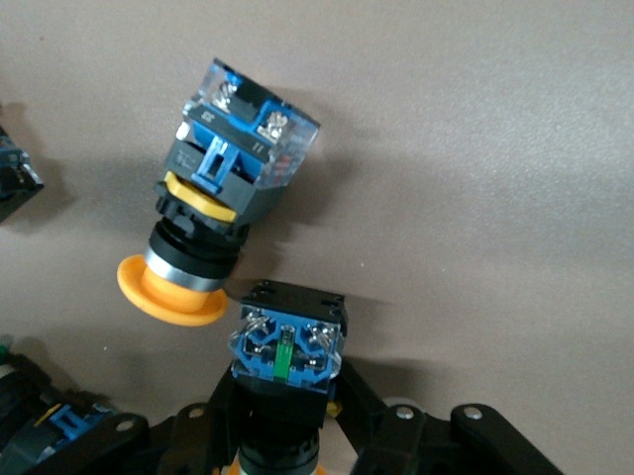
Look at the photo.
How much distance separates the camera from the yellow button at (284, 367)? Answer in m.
~0.12 m

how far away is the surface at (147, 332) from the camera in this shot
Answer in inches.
~6 in

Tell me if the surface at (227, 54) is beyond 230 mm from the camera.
No

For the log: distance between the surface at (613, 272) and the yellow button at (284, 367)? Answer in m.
~0.11 m

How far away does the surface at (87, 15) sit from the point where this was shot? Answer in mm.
~142 mm

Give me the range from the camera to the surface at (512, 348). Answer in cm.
~14 cm

